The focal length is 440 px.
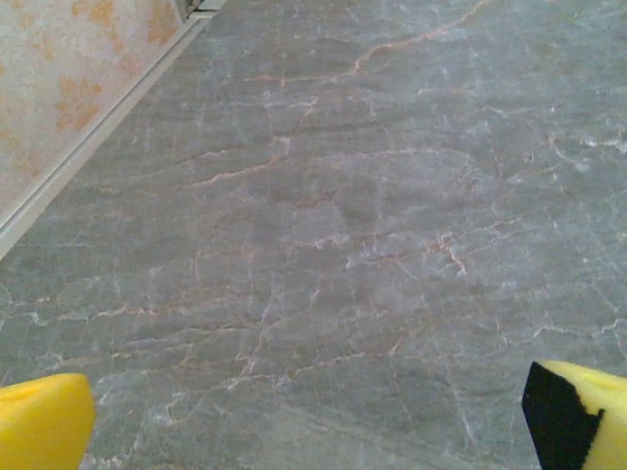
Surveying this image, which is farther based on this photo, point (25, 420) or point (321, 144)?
point (321, 144)

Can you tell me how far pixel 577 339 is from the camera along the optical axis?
164 millimetres

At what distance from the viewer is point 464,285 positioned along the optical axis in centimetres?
18.4

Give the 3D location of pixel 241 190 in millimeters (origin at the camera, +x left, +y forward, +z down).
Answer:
(39, 236, -24)

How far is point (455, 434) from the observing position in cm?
15.0

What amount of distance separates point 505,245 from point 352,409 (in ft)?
0.318

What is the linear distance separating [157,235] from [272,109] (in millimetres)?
111

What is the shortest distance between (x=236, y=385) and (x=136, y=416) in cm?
4.0

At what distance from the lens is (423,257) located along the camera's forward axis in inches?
7.69

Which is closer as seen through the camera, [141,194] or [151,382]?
[151,382]

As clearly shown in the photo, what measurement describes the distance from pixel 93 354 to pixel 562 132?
0.253 m

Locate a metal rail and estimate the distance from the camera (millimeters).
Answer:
[84,154], 280 millimeters

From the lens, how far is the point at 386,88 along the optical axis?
276mm

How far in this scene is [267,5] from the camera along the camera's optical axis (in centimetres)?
37.8

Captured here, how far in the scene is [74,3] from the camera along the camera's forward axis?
1.141 feet

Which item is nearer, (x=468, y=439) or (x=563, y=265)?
(x=468, y=439)

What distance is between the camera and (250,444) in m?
0.156

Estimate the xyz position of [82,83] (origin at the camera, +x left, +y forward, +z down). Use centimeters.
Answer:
(20.0, 36.8, -13.1)
